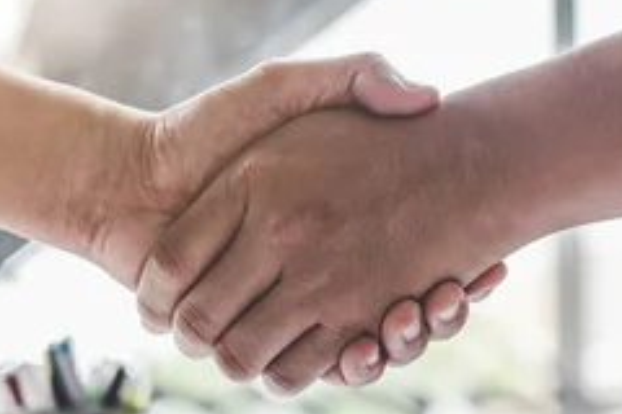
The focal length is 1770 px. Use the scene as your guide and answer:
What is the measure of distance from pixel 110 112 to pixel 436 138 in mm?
310

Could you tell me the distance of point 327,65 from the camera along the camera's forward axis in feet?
4.44

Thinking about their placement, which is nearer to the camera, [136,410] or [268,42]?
[136,410]

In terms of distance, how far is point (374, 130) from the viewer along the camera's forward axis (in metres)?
1.29

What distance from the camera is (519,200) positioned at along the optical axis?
1.20 meters

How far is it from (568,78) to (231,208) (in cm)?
32

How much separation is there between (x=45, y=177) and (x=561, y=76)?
45 centimetres

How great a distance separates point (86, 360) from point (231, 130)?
21cm

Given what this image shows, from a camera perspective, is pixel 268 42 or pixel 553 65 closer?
pixel 553 65

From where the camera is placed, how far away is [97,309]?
3.80m

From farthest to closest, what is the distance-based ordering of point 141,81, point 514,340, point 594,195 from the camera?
1. point 514,340
2. point 141,81
3. point 594,195

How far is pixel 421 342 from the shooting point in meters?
1.37

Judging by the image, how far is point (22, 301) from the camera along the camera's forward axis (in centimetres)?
394

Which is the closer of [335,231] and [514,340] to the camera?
[335,231]

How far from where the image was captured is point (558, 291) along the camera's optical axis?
14.7 feet

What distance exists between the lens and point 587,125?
1.12 m

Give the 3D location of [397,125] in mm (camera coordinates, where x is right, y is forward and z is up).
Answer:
(63, 1278, 59)

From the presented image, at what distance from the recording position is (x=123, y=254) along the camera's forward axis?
1427 millimetres

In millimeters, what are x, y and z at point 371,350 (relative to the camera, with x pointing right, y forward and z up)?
(47, 1373, -112)

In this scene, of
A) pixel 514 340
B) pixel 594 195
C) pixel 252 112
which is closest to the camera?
pixel 594 195

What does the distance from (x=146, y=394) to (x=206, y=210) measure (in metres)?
0.15

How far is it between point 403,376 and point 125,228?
3.57 m

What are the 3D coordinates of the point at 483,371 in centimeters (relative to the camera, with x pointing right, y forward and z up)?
(49, 506, -47)
